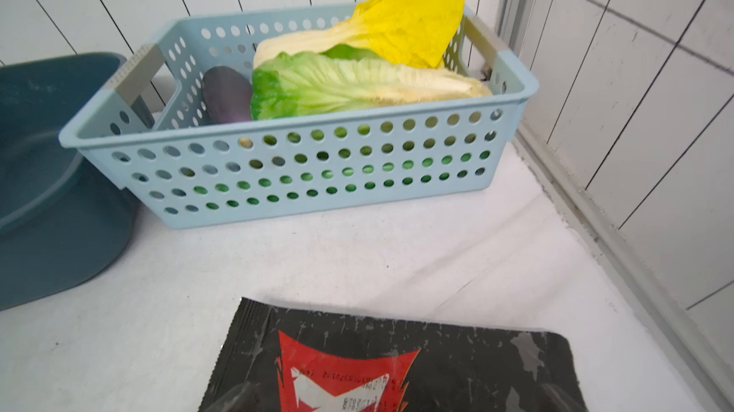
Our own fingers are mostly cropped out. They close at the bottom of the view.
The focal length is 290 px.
Input: How far across, left or right, is the light blue lattice basket @ [205, 174] from the jaws (centimeters)?
Output: Left 13 centimetres.
